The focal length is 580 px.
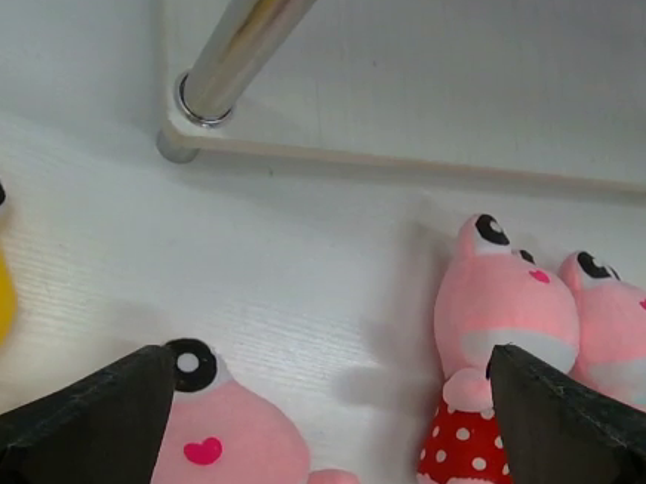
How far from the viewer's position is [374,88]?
34.9cm

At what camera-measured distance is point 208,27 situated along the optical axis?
30.5cm

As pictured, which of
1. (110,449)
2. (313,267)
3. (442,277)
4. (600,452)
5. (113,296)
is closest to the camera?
(600,452)

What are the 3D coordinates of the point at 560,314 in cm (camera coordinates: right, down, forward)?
(14.8, 4.5, 35.0)

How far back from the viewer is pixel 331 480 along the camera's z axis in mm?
290

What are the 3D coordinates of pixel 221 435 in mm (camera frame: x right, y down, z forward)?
(-46, 88, 258)

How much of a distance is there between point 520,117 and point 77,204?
287 mm

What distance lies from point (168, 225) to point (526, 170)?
0.24m

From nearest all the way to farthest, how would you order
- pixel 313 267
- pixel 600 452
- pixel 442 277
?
pixel 600 452
pixel 313 267
pixel 442 277

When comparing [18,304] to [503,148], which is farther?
[503,148]

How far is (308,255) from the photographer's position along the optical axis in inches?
15.00

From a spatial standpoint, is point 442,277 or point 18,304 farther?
point 442,277

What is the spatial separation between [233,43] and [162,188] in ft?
0.43

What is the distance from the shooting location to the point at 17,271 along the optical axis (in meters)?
0.31

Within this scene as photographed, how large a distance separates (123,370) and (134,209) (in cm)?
23.0

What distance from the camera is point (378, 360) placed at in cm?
38.8

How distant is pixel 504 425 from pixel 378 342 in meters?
0.26

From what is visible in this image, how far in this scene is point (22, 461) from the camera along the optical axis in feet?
0.27

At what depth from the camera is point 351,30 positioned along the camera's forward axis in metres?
0.35

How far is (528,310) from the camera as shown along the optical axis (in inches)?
13.46

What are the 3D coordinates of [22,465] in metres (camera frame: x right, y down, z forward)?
(-0.043, 0.032, 0.083)

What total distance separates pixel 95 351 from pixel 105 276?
4.2 cm
